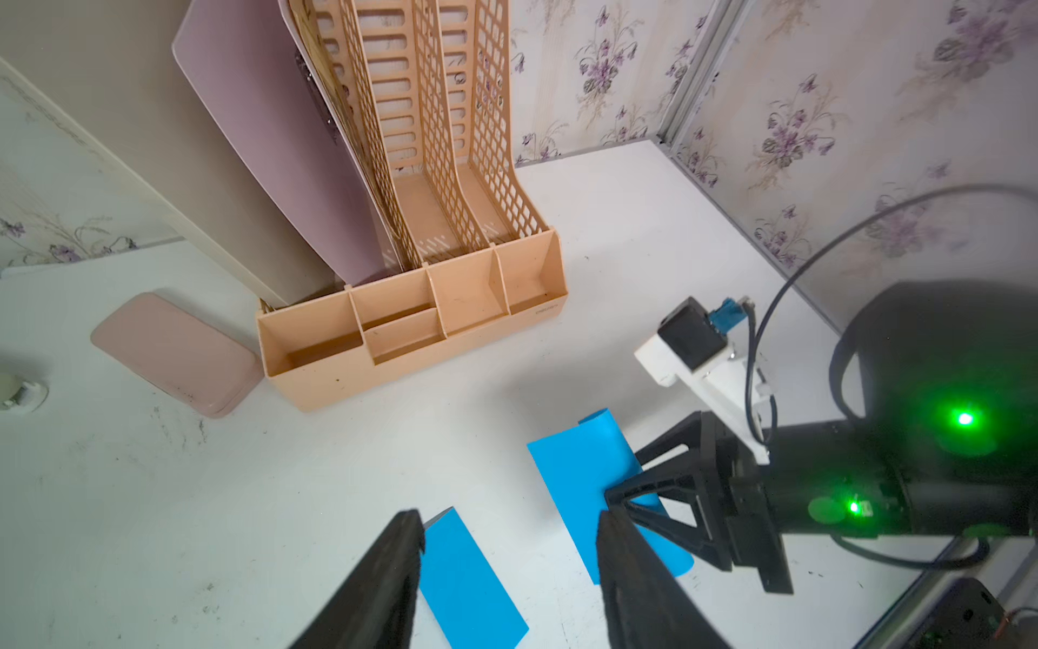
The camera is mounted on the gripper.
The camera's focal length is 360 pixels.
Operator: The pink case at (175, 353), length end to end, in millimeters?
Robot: 169 millimeters.
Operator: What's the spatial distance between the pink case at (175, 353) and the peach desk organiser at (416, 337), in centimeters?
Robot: 24.1 centimeters.
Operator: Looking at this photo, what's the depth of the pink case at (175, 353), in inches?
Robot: 14.7 inches.
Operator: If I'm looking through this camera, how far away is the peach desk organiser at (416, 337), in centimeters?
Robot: 41.0 centimeters.
